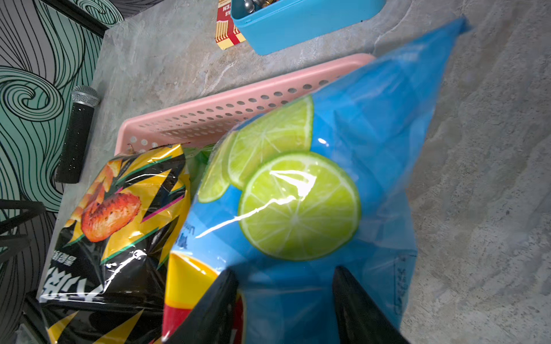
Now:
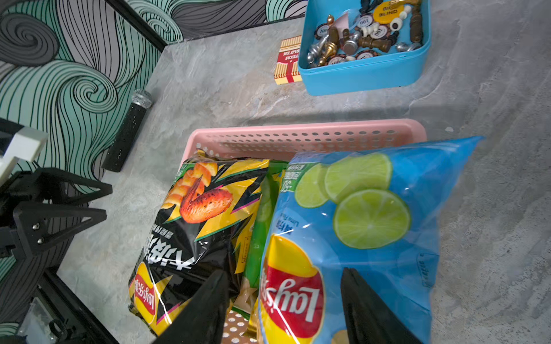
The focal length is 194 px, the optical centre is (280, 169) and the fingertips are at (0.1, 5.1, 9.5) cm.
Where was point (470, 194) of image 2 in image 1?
[456, 146]
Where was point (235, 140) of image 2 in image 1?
[172, 125]
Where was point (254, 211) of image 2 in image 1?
[181, 213]
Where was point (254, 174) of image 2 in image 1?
[168, 166]
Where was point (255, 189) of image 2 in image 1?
[173, 185]
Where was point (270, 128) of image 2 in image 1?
[200, 102]
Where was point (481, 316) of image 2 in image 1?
[476, 298]
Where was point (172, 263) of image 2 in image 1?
[74, 297]
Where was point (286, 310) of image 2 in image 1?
out of view
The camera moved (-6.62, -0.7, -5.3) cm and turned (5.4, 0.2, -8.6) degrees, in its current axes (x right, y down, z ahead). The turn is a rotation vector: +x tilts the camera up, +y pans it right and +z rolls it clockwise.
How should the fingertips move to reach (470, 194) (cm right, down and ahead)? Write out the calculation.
In image 1: (456, 146)
Lens distortion: small
Without the rotation = (456, 146) rotated by (-5.4, -0.2, 8.6) degrees = (455, 191)
Disparity in x = 455 − 470 = -15 px
Pixels from centre = 455 − 280 = 175 px
Depth = (focal length × move right − pixels from centre × move ahead) / disparity = (194 × (-6.62) − 175 × (-5.3)) / (-15) = (-1284.28 − (-927.5)) / (-15) = -356.78 / (-15) = 23.8 cm
Right of the camera ≈ 23.5 cm
Down from the camera ≈ 2.8 cm
From the fingertips = (right, down, depth) − fingertips = (23.5, 2.8, 23.8) − (0.1, 5.1, 9.5) = (23.4, -2.3, 14.3) cm
Would closing now pinch that exact spot? no
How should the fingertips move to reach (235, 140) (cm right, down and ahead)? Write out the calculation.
In image 1: (172, 125)
Lens distortion: small
Without the rotation = (172, 125) rotated by (-5.4, -0.2, 8.6) degrees = (180, 128)
Disparity in x = 180 − 235 = -55 px
Pixels from centre = 180 − 280 = -100 px
Depth = (focal length × move right − pixels from centre × move ahead) / disparity = (194 × (-6.62) − (-100) × (-5.3)) / (-55) = (-1284.28 − 530) / (-55) = -1814.28 / (-55) = 33.0 cm
Right of the camera = (x − centre x) × depth / focal length = (235 − 280) × 33.0 / 194 = -7.7 cm
Down from the camera = (y − centre y) × depth / focal length = (140 − 169) × 33.0 / 194 = -4.9 cm
From the fingertips = (right, down, depth) − fingertips = (-7.7, -4.9, 33.0) − (0.1, 5.1, 9.5) = (-7.8, -10.0, 23.5) cm
Would closing now pinch that exact spot? no
